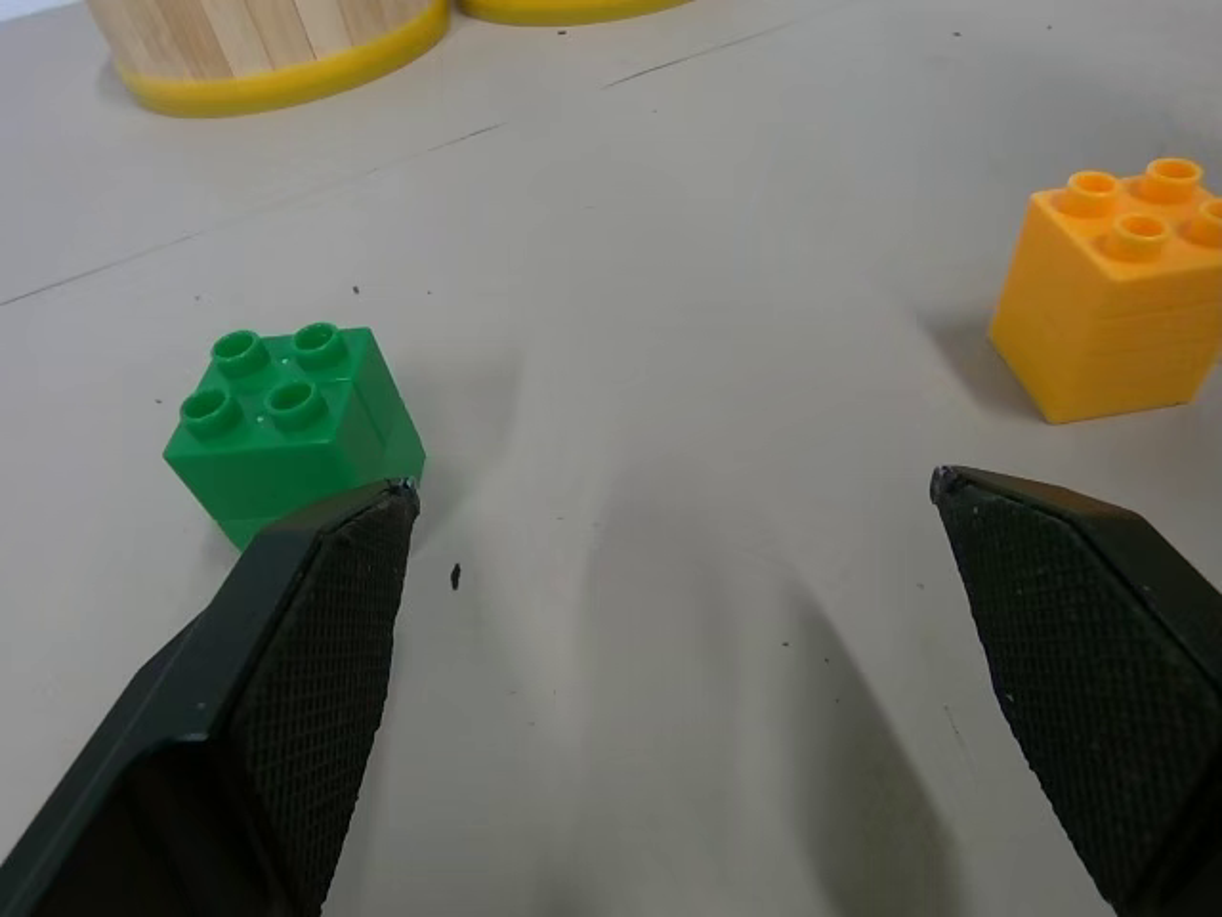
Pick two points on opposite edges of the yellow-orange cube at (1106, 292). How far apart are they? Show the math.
True size ≈ 4.7 cm
Endpoints: (1106, 172), (1106, 415)
Size in pixels = 415 − 172 = 243 px
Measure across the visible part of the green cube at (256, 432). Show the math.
True size ≈ 4.2 cm
Endpoints: (172, 467), (391, 378)
Size in pixels = √((391 − 172)² + (467 − 378)²) = 236 px
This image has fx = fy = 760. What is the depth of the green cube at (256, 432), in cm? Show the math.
Depth = focal length × true size / size in pixels = 760 × 4.2 / 236 = 13.5 cm
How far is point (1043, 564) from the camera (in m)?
0.08
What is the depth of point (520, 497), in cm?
15.8
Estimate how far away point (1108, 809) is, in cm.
6.7
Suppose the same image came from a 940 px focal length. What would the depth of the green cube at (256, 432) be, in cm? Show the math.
Depth = focal length × true size / size in pixels = 940 × 4.2 / 236 = 16.7 cm
